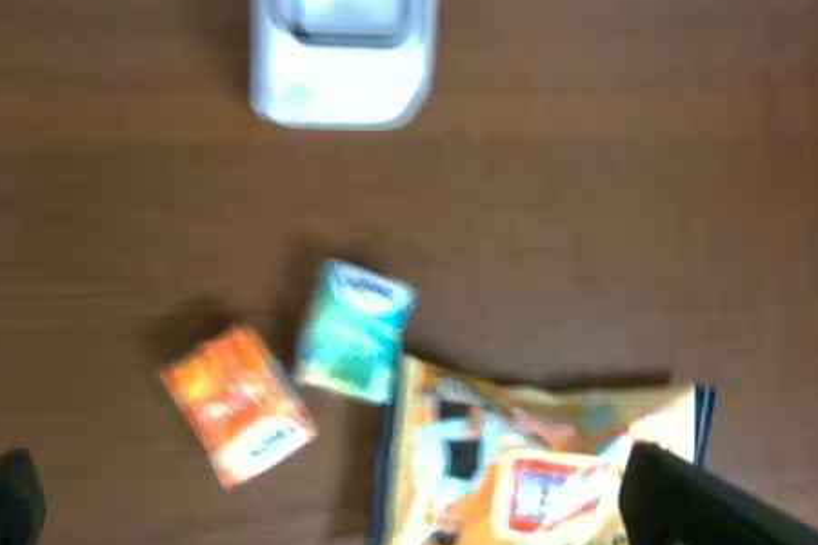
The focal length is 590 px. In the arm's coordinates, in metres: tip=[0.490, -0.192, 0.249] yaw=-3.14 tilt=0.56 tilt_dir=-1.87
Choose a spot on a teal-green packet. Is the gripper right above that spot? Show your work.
Teal-green packet: pixel (364, 304)
Going straight down, the gripper lands at: (254, 363)
Error right in the image ≈ 0.060 m
Error up in the image ≈ 0.034 m
Image right, in the arm's axes = (cos(yaw), sin(yaw)) = (cos(-3.14), sin(-3.14)) = (-1.000, -0.002)
Image up, in the arm's axes = (-sin(yaw), cos(yaw)) = (0.002, -1.000)
Move = error right × image right + error up × image up = 0.060 × (-1.000, -0.002) + 0.034 × (0.002, -1.000) = (-0.060, -0.034) m
New position = tip + move = (0.490, -0.192) + (-0.060, -0.034) = (0.430, -0.226) m
Length of the move = √((-0.060)² + (-0.034)²) = 0.069 m
Lined up (within 0.02 m)? 0.069 ≥ 0.02, so no
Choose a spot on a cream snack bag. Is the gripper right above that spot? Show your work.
Cream snack bag: pixel (502, 456)
Going straight down, the gripper lands at: (254, 363)
Error right in the image ≈ 0.135 m
Error up in the image ≈ -0.049 m
Image right, in the arm's axes = (cos(yaw), sin(yaw)) = (cos(-3.14), sin(-3.14)) = (-1.000, -0.002)
Image up, in the arm's axes = (-sin(yaw), cos(yaw)) = (0.002, -1.000)
Move = error right × image right + error up × image up = 0.135 × (-1.000, -0.002) + (-0.049) × (0.002, -1.000) = (-0.135, 0.049) m
New position = tip + move = (0.490, -0.192) + (-0.135, 0.049) = (0.355, -0.143) m
Length of the move = √((-0.135)² + 0.049²) = 0.144 m
Lined up (within 0.02 m)? 0.144 ≥ 0.02, so no
